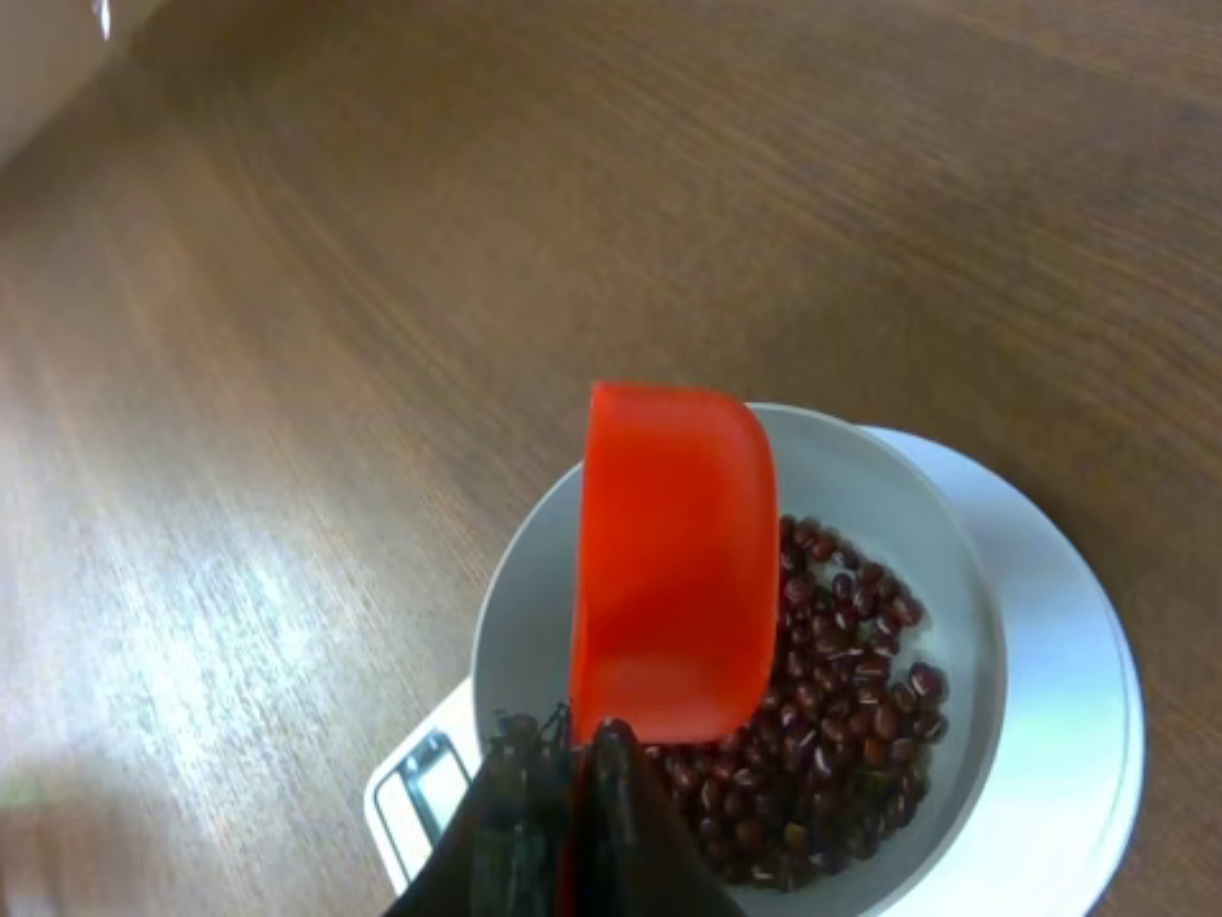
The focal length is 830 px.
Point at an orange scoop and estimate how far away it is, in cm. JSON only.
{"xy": [681, 531], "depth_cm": 10.1}
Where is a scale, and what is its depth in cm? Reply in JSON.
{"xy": [1065, 773], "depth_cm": 18.2}
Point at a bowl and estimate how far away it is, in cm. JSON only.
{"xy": [851, 485], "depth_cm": 20.1}
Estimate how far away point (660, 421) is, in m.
0.112
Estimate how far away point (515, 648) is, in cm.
21.3
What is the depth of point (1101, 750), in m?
0.181
